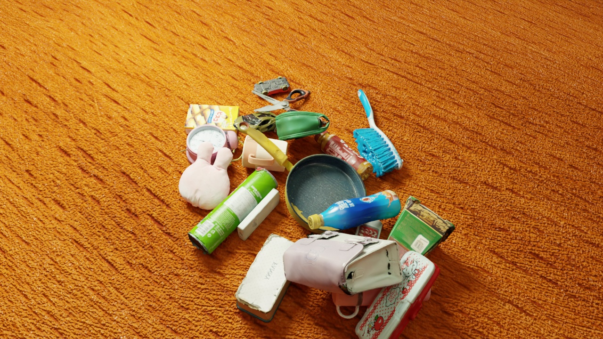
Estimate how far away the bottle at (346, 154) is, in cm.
111.9
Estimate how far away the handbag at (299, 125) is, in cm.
111.1
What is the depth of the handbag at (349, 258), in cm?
84.1
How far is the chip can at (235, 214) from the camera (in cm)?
100.2
